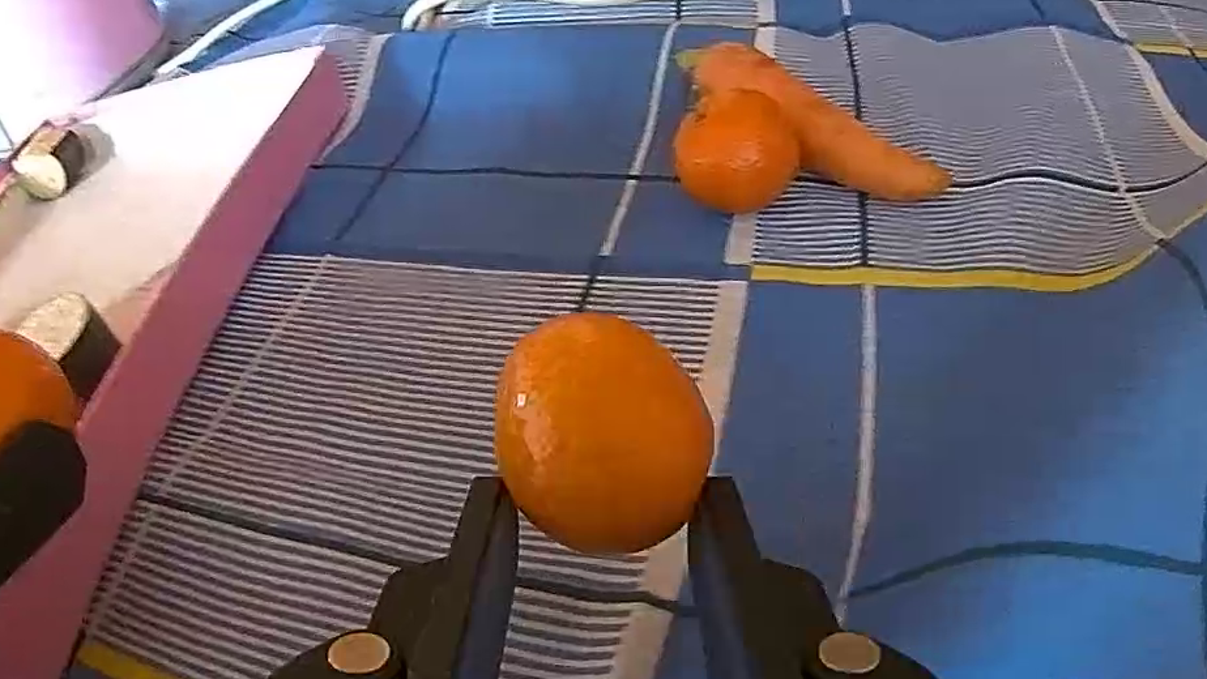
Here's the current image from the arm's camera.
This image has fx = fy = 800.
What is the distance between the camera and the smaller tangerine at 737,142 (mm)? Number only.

233

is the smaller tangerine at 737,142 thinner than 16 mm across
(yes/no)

no

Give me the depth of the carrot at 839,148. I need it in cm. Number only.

24.1

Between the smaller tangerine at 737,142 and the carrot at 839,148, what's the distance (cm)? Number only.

3.5

